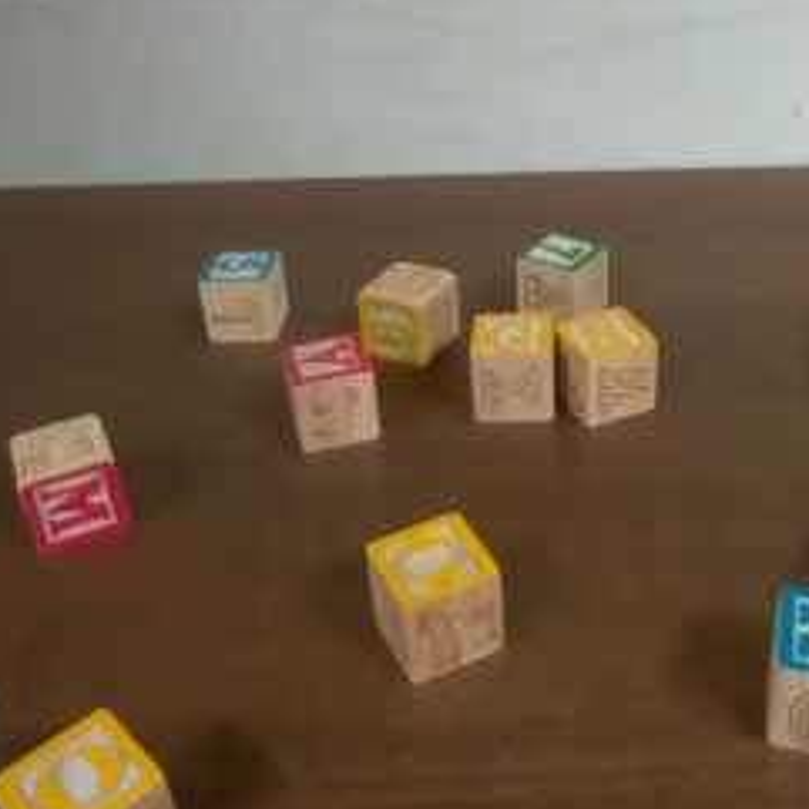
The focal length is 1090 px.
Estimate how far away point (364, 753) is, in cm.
29.0
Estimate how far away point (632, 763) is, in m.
0.285
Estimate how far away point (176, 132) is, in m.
0.618
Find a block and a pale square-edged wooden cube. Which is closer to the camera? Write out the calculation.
Block: pixel (85, 790), depth ~ 24.8 cm
Pale square-edged wooden cube: pixel (434, 568), depth ~ 30.8 cm
Depths: 24.8 < 30.8
Closer to the camera: block
